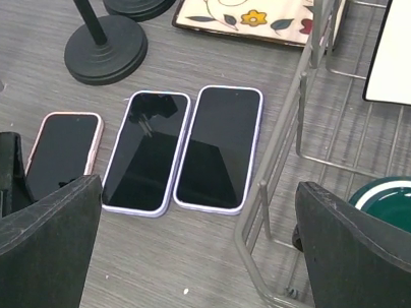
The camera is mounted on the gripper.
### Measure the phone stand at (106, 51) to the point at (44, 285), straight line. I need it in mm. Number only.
447

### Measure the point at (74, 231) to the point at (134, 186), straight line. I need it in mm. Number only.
302

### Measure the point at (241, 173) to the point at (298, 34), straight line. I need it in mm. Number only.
194

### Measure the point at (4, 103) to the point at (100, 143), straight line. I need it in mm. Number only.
158

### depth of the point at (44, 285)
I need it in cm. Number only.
10.0

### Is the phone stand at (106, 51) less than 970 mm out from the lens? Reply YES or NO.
YES

